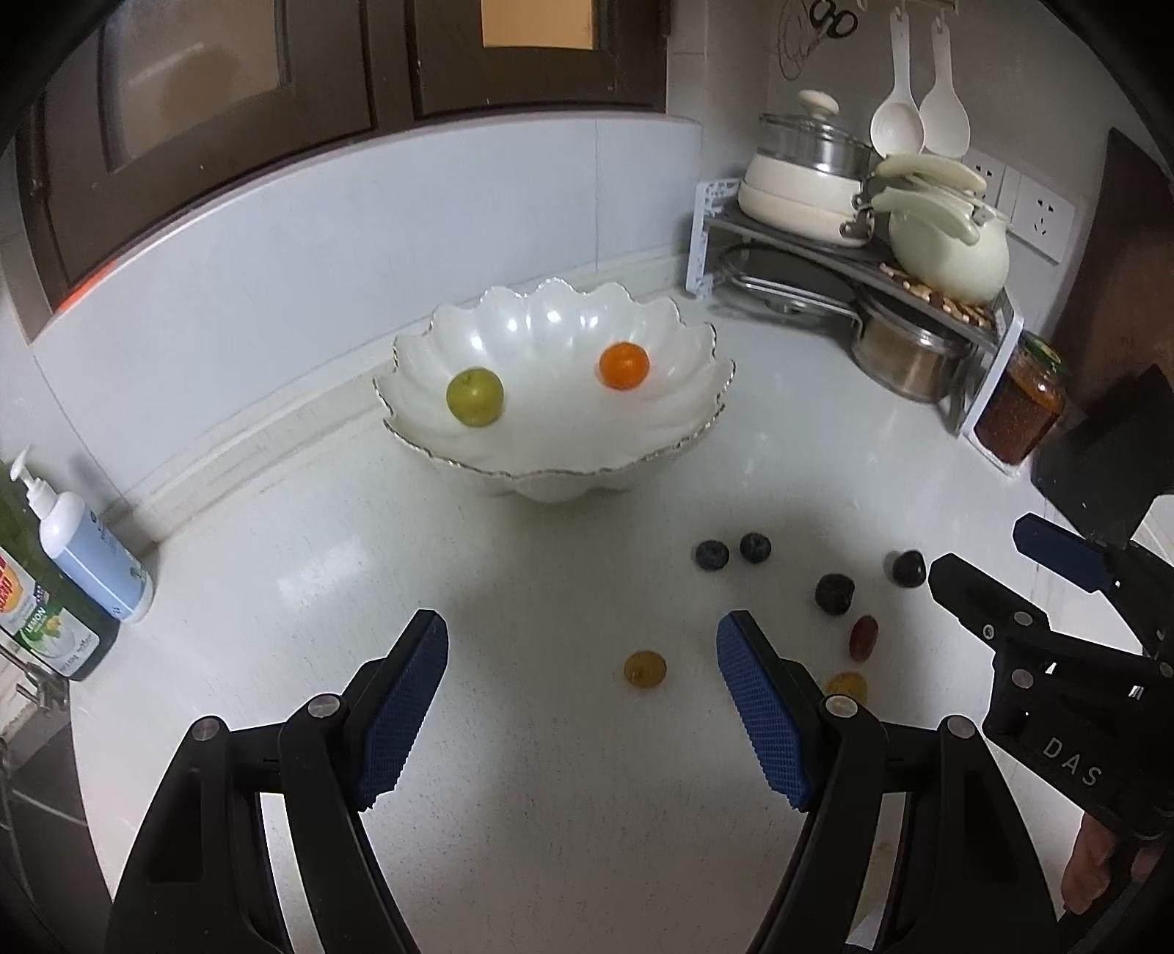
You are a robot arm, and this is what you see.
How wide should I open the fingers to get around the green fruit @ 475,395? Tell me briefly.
Just about 4.7 centimeters.

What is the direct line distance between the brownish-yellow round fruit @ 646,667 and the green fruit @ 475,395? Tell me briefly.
Around 24.0 centimeters, point to point.

